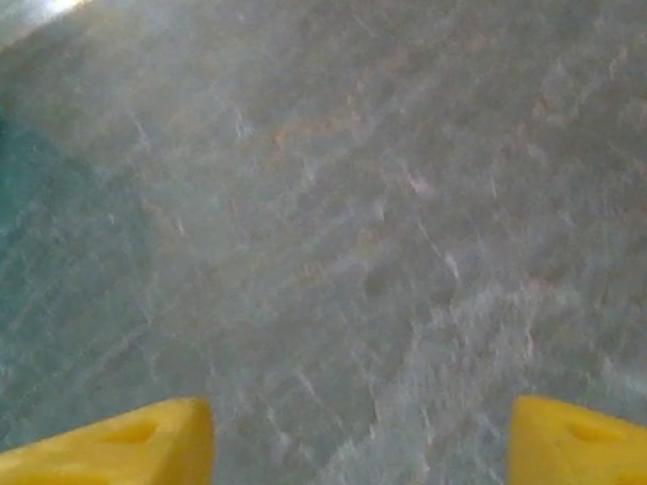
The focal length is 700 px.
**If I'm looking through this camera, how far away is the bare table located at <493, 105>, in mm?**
275 mm

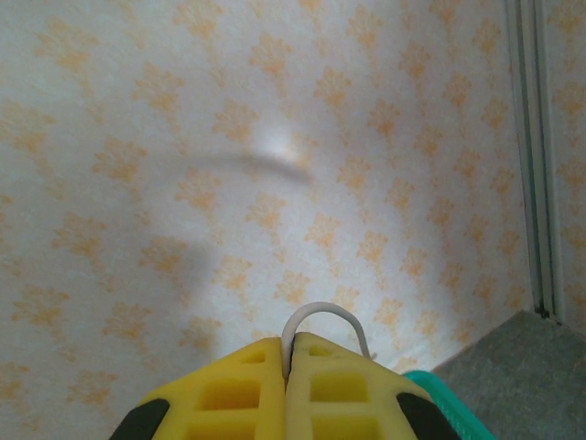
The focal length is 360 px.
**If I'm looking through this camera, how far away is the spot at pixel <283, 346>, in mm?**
83 mm

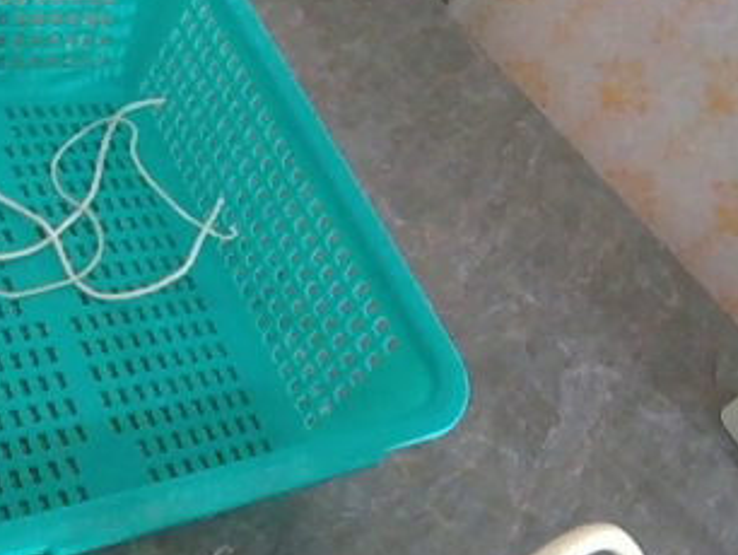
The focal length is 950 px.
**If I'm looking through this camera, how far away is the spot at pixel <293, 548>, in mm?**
454 mm

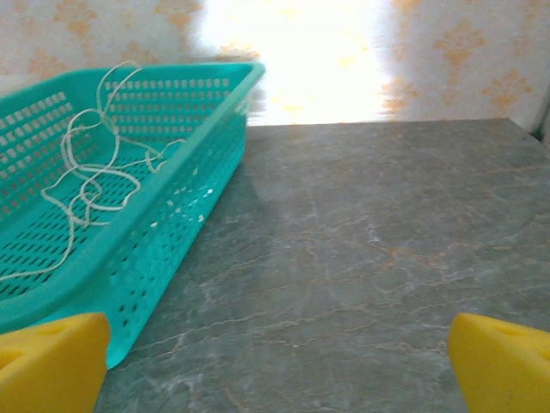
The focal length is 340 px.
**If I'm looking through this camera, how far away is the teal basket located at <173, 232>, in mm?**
236 mm

